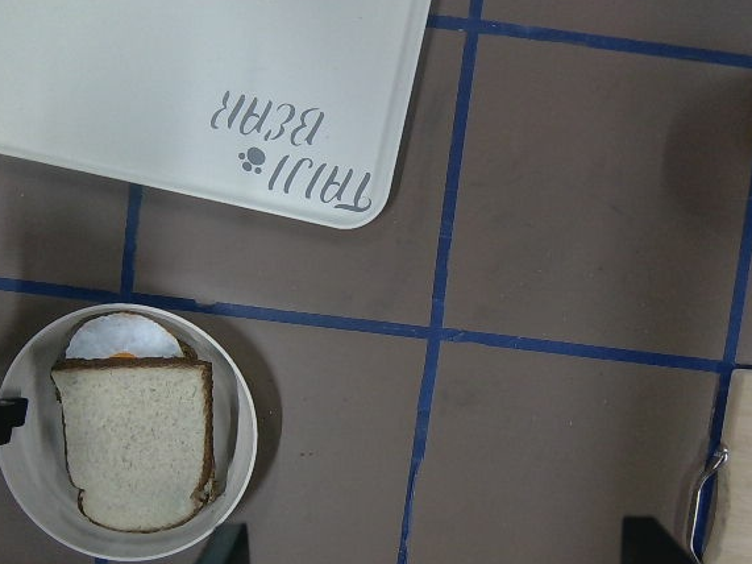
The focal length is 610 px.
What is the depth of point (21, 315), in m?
0.489
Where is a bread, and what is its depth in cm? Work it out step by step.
Position in the image: (138, 414)
Edges: (66, 446), (211, 443)
Span in pixels = √((211 − 66)² + (446 − 443)²) = 145 px
True span ≈ 10.9 cm
Depth = focal length × true span / span in pixels = 610 × 10.9 / 145 = 45.9 cm
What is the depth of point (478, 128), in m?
0.477
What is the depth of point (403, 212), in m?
0.481
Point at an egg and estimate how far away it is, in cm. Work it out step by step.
Position in the image: (127, 335)
Edges: (72, 336), (170, 334)
Span in pixels = √((170 − 72)² + (336 − 334)²) = 98 px
True span ≈ 7.4 cm
Depth = focal length × true span / span in pixels = 610 × 7.4 / 98 = 46.1 cm
